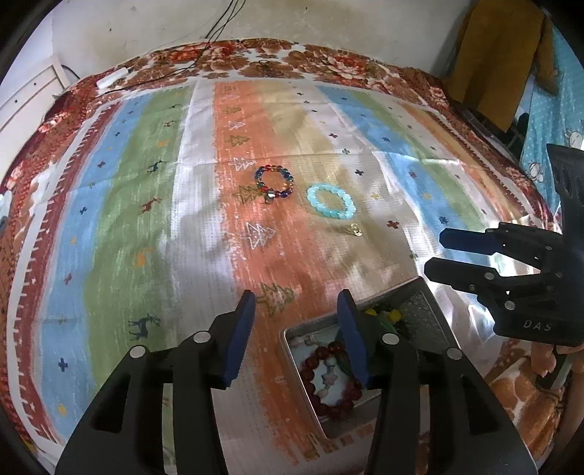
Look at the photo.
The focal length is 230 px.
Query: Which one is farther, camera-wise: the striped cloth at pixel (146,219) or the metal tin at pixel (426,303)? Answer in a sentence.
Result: The striped cloth, it's more distant.
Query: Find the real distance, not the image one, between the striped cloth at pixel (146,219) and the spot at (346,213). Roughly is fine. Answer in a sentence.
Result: That's roughly 11 in.
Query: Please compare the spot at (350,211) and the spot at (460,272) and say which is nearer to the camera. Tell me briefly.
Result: The spot at (460,272), I think.
